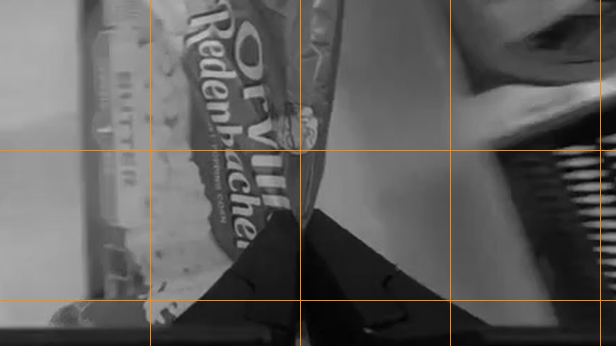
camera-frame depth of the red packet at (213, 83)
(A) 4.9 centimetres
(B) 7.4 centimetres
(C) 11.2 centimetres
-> C
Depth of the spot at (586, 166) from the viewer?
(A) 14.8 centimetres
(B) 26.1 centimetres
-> B
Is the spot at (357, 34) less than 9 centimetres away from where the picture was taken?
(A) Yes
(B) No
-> B
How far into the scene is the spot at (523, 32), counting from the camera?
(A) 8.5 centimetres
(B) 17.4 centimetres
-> B
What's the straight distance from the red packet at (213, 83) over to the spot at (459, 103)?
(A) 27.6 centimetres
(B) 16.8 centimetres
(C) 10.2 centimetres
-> C
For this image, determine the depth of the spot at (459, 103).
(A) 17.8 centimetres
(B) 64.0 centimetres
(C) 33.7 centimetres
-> A
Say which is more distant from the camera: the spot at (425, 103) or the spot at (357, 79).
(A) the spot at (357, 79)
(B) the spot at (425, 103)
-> A
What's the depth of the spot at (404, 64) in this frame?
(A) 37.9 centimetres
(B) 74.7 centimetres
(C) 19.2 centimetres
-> C
